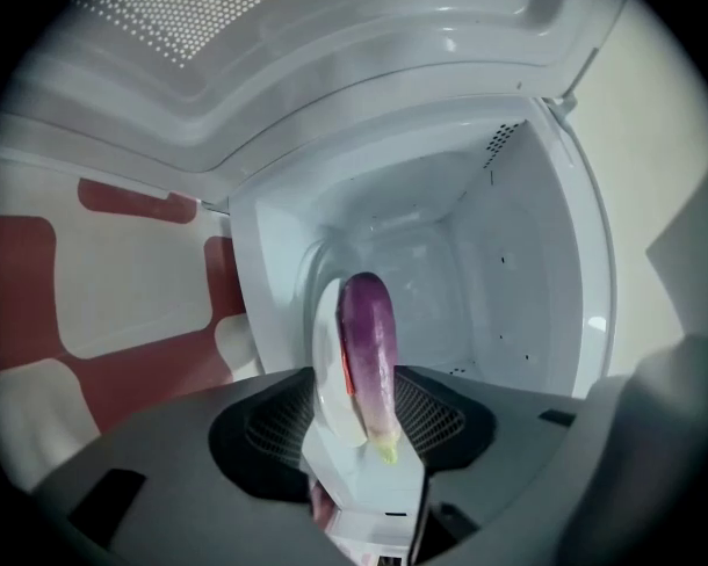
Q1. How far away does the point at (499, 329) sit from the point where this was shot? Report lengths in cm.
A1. From where the picture was taken, the point at (499, 329) is about 19.3 cm away.

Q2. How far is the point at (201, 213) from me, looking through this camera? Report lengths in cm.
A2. The point at (201, 213) sits 10.8 cm from the camera.

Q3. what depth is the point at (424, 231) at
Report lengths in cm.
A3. In this image, the depth of the point at (424, 231) is roughly 31.2 cm.

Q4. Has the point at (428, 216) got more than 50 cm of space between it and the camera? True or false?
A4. False

